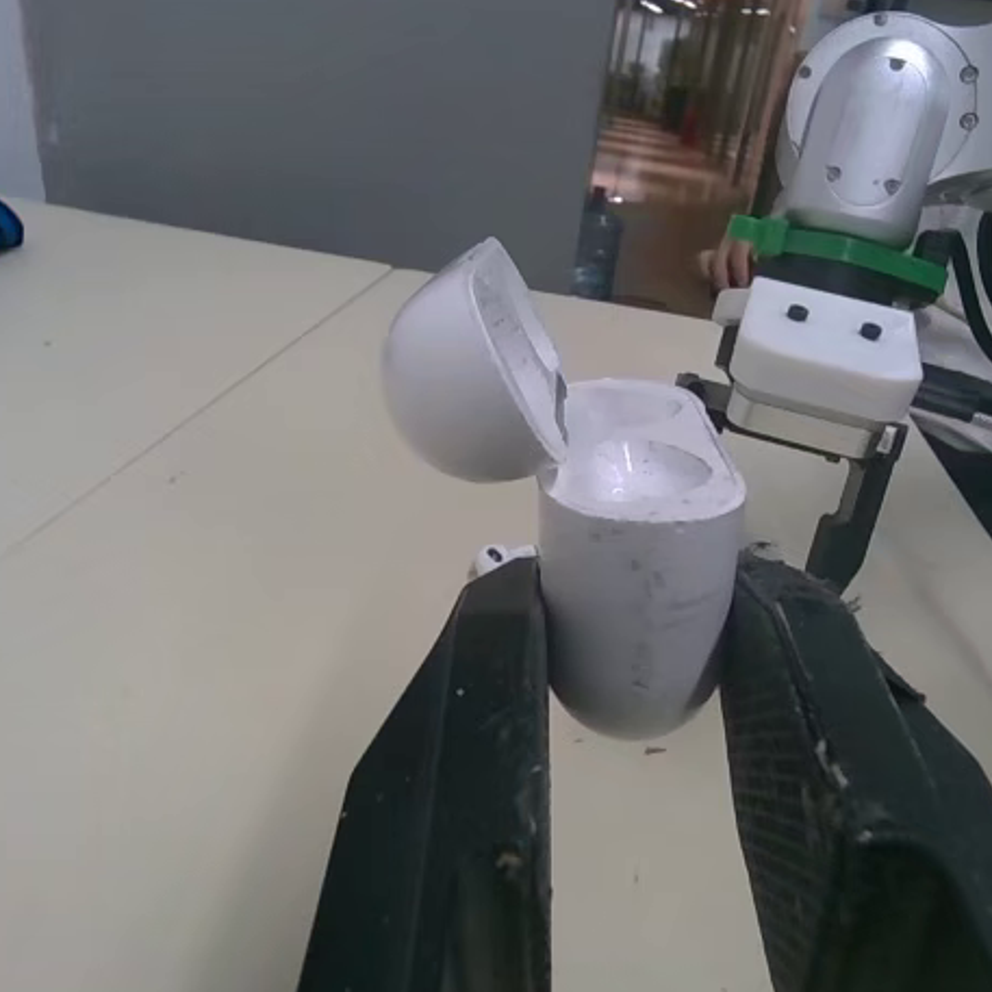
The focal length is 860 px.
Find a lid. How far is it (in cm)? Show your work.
Pixel: (472, 370)
Edges: (427, 284), (517, 479)
Apparent span = √((517 − 427)² + (479 − 284)²) = 215 px
Actual span ≈ 2.1 cm
Distance = focal length × actual span ÷ apparent span = 860 × 2.1 ÷ 215 = 8.4 cm
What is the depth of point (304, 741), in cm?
23.1
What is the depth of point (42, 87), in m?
0.733
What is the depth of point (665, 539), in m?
0.075
